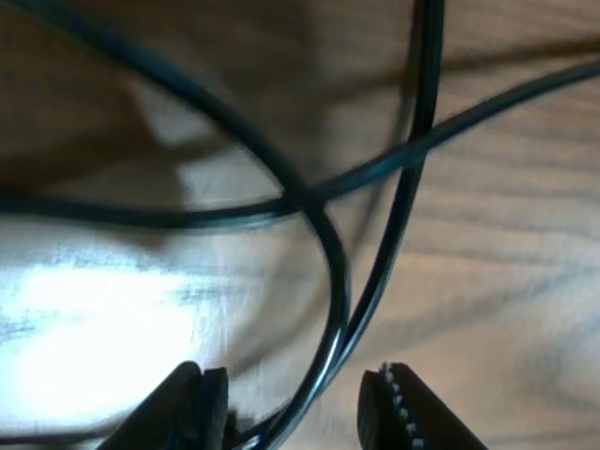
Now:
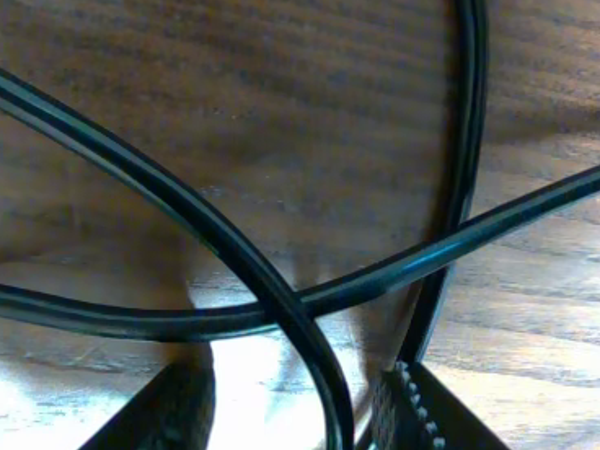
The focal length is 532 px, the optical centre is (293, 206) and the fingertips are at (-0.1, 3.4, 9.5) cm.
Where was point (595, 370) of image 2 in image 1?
[510, 250]
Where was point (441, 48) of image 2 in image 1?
out of view
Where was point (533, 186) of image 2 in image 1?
[470, 104]
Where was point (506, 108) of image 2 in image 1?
[452, 43]
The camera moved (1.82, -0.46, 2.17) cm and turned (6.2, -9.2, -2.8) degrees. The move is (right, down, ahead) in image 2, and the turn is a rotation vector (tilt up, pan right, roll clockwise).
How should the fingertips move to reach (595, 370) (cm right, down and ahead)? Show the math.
Same point in image 1: (510, 250)
Lens distortion: small
With the camera's turn undone = (510, 250) rotated by (-6.2, 9.2, 2.8) degrees = (618, 329)
Parallax in y = 329 - 370 = -41 px
Pixels from centre = 329 - 206 = 123 px
Depth = (focal length * move down - pixels from centre * move ahead) / parallax = (532 * (-0.46) - 123 * 2.17) / (-41) = (-244.72 - 266.91) / (-41) = -511.63 / (-41) = 12.5 cm
Right of the camera = (x - centre x) * depth / focal length = (595 - 293) * 12.5 / 532 = 7.1 cm
Down from the camera = (y - centre y) * depth / focal length = (370 - 206) * 12.5 / 532 = 3.9 cm
Offset = (right, down, depth) - fingertips = (7.1, 3.9, 12.5) - (-0.1, 3.4, 9.5) = (7.2, 0.5, 3.0) cm
Between the fingers? no
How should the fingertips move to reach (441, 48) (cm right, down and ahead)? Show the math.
Same point in image 1: out of view, so can't triangulate
Depth by eye: about 8.3 cm
Right of the camera = (x - centre x) * depth / focal length = (441 - 293) * 8.3 / 532 = 2.3 cm
Down from the camera = (y - centre y) * depth / focal length = (48 - 206) * 8.3 / 532 = -2.5 cm
Offset = (right, down, depth) - fingertips = (2.3, -2.5, 8.3) - (-0.1, 3.4, 9.5) = (2.4, -5.9, -1.2) cm
Between the fingers? no
